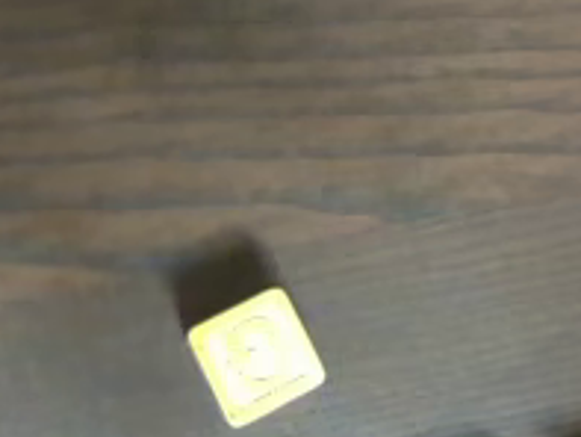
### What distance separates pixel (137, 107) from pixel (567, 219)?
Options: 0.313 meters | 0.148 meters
0.148 meters

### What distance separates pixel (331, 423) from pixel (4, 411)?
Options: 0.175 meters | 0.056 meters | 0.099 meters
0.099 meters

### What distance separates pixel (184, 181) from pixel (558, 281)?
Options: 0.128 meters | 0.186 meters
0.128 meters

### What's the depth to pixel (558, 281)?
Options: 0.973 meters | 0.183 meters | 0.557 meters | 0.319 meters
0.319 meters

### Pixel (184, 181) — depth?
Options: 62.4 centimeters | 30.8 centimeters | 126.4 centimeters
30.8 centimeters

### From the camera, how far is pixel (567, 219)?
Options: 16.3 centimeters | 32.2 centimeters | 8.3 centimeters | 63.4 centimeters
32.2 centimeters

